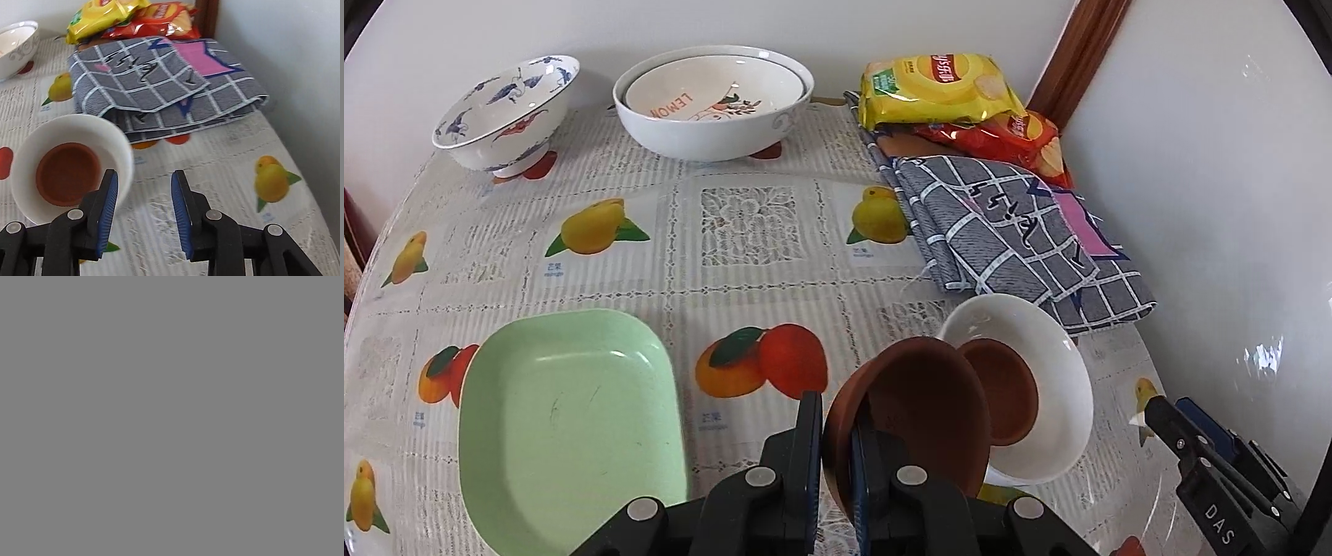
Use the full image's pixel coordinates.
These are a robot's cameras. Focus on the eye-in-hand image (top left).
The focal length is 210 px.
nearest to cam (the white bowl @ [113, 143]|the yellow chip bag @ [110, 8]): white bowl
sensor-to-spot at [313, 65] distance (m): 0.297
the spot at [193, 249] camera depth (m): 0.070
the red chip bag @ [161, 20] z-depth (m): 0.351
d(the grey checked cloth @ [167, 86], the red chip bag @ [161, 20]) (m): 0.164
3D dist the spot at [47, 189] to the yellow chip bag @ [110, 8] (m): 0.335
sensor-to-grey checked cloth @ [167, 86] distance (m): 0.286
which nearer the spot at [47, 189] vs the spot at [164, 46]: spot at [47, 189]
